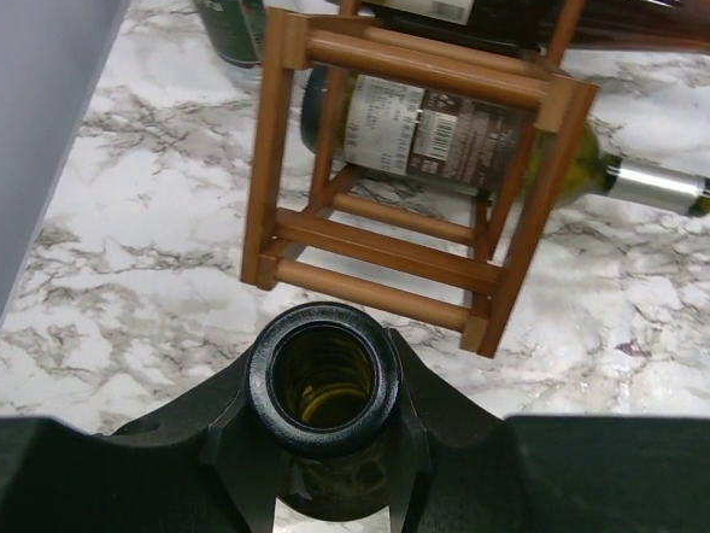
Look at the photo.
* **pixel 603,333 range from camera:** 0.379 m
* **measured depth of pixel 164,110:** 0.463 m
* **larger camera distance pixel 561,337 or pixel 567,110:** Pixel 561,337
